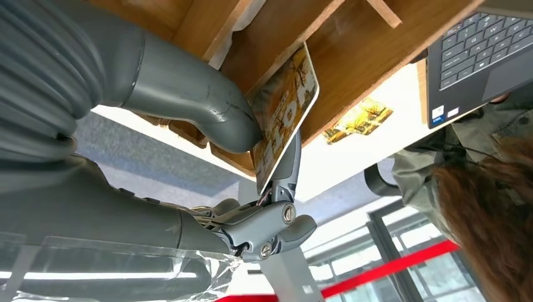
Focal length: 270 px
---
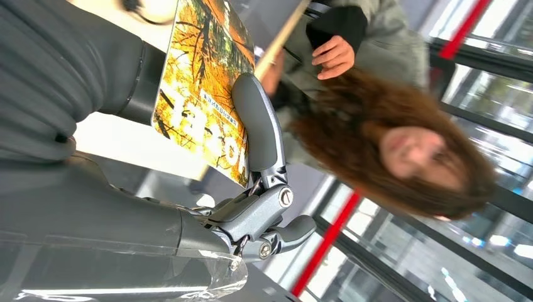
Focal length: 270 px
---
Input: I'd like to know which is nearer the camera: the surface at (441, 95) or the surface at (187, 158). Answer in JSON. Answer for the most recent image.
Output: {"value": "surface at (187, 158)"}
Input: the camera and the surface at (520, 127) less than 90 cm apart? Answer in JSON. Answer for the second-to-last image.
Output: {"value": true}
